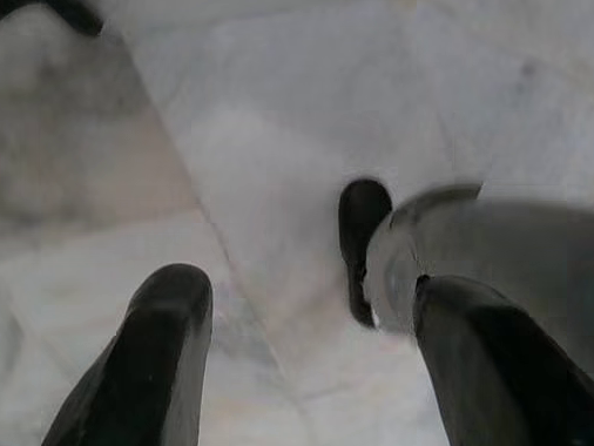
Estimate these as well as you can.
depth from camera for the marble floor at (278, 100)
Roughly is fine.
about 0.62 m
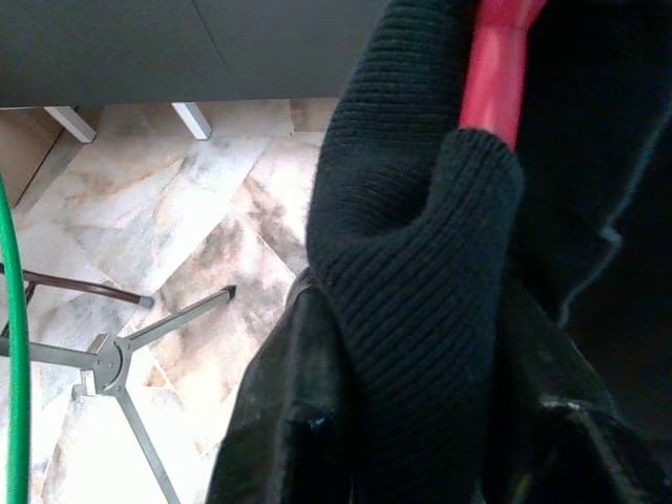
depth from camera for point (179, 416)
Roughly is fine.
about 0.85 m
